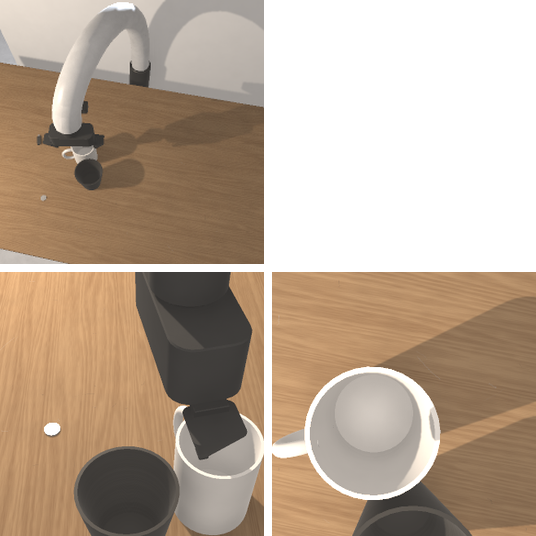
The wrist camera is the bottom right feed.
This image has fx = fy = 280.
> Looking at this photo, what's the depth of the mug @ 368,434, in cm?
Relative to the camera, the mug @ 368,434 sits at a depth of 26.0 centimeters.
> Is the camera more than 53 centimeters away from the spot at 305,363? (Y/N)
N
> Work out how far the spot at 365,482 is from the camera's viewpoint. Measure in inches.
The distance between the lens and the spot at 365,482 is 7.3 inches.
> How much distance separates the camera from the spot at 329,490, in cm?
The distance between the lens and the spot at 329,490 is 26.5 centimeters.
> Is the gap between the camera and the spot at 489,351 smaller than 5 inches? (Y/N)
N
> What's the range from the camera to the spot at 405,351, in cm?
Relative to the camera, the spot at 405,351 sits at a depth of 26.0 centimeters.
